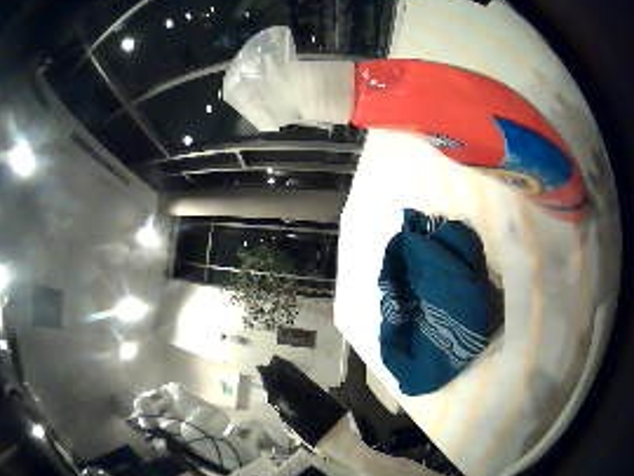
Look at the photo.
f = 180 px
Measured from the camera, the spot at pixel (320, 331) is 3.20 m away.
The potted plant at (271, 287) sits 2.55 m from the camera.
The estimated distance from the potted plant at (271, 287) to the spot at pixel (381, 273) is 2.49 m.
